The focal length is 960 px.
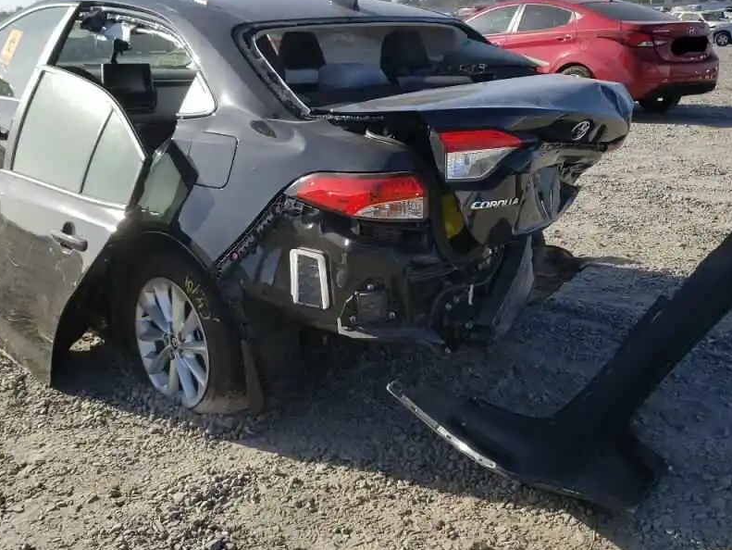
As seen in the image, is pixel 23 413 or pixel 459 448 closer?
pixel 459 448

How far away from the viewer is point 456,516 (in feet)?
10.6

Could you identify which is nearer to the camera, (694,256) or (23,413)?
(23,413)

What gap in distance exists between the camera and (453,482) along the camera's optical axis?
11.3 feet

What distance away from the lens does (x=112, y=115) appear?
12.7ft

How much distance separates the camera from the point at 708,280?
3.34 metres

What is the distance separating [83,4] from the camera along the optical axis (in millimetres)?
4398

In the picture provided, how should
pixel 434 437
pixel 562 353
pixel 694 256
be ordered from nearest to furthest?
1. pixel 434 437
2. pixel 562 353
3. pixel 694 256

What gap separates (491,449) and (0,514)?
1.66m

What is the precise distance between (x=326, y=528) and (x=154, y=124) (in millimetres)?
1980

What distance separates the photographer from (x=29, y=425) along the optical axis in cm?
385

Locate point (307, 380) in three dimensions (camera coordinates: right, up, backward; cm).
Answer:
(-23, -40, -369)

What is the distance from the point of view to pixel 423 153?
3.18 meters

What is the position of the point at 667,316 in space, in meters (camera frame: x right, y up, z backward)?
(1.05, -0.14, -3.39)

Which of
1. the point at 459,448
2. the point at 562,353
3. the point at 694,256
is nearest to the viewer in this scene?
the point at 459,448

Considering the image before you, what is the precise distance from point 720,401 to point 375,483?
1.54m

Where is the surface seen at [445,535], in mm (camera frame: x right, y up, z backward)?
(255, -836, -3102)

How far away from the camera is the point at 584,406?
3376 millimetres

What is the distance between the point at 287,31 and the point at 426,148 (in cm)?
107

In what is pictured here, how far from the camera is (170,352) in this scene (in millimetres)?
3878

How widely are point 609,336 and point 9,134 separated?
300cm

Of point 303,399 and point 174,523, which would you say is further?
point 303,399

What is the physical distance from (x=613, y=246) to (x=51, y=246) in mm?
3742
